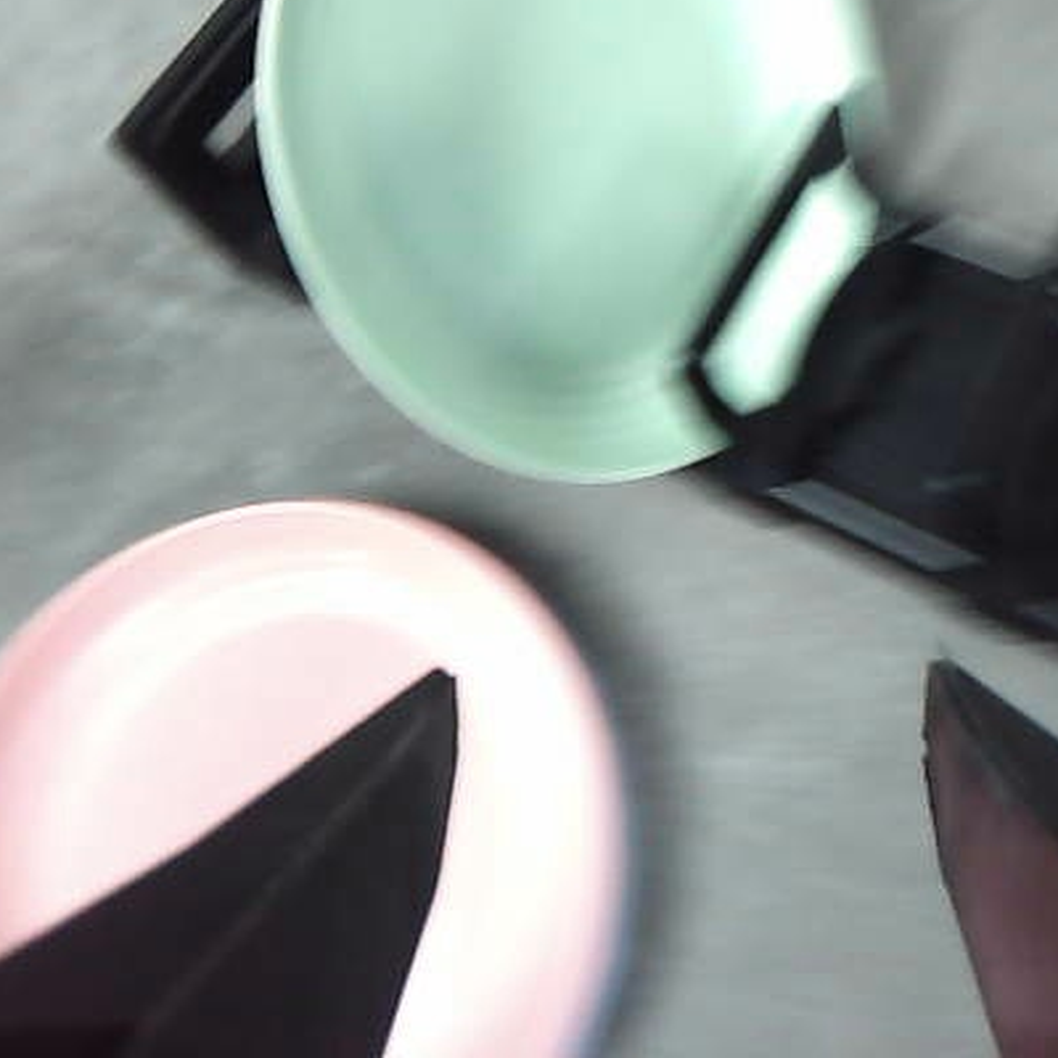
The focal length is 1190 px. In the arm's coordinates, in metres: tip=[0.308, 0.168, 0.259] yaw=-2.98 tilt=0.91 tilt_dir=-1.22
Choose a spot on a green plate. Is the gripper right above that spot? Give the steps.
Green plate: at (535, 107)
Where the gripper would land: (887, 952)
Error right in the image ≈ -0.076 m
Error up in the image ≈ 0.216 m
Image right, in the arm's axes = (cos(yaw), sin(yaw)) = (cos(-2.98), sin(-2.98)) = (-0.987, -0.161)
Image up, in the arm's axes = (-sin(yaw), cos(yaw)) = (0.161, -0.987)
Move = error right × image right + error up × image up = -0.076 × (-0.987, -0.161) + 0.216 × (0.161, -0.987) = (0.110, -0.201) m
New position = tip + move = (0.308, 0.168) + (0.110, -0.201) = (0.418, -0.033) m
Length of the move = √(0.110² + (-0.201)²) = 0.229 m
Lined up (within 0.02 m)? 0.229 ≥ 0.02, so no
